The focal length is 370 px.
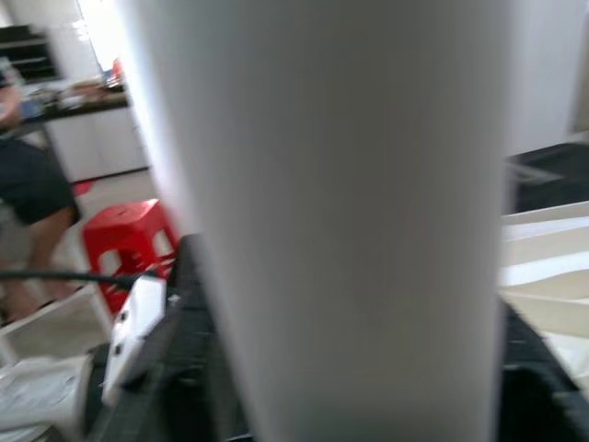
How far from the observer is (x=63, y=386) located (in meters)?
0.209

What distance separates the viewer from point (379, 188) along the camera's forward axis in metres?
0.046

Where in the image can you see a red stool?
(119, 245)

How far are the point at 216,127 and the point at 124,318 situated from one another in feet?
0.677

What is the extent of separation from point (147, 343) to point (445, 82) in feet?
0.210

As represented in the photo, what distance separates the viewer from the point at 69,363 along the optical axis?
0.219m

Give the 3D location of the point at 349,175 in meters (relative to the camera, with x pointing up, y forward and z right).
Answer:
(0.005, 0.046, 0.007)

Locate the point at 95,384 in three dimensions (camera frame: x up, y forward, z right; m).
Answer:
(-0.098, 0.218, -0.117)

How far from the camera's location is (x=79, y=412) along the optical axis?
0.673ft

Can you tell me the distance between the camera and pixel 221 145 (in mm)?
49

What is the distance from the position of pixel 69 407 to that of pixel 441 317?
0.224 meters

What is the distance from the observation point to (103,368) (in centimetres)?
22.3

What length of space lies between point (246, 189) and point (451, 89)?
0.028 metres

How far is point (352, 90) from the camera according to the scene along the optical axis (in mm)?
41

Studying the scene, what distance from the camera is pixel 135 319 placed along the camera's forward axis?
20.8 centimetres

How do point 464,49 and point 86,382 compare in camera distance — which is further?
point 86,382

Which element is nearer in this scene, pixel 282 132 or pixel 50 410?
pixel 282 132
